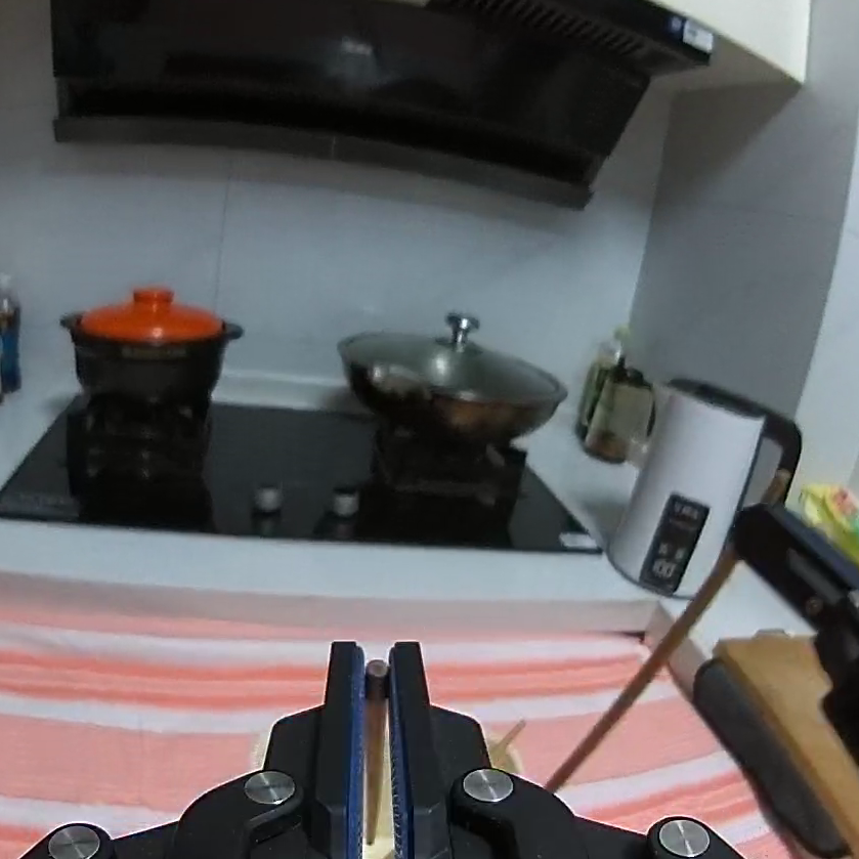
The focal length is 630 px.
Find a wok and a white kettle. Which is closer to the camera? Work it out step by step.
Wok: pixel (453, 392), depth ≈ 73.6 cm
White kettle: pixel (693, 495), depth ≈ 65.3 cm
Depths: 65.3 < 73.6
Closer to the camera: white kettle
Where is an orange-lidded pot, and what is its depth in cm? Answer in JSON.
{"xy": [151, 346], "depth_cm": 71.3}
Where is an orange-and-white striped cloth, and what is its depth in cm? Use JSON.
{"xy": [17, 745], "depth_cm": 43.0}
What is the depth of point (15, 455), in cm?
76.9
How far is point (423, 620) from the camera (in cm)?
64.3
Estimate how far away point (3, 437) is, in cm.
80.7
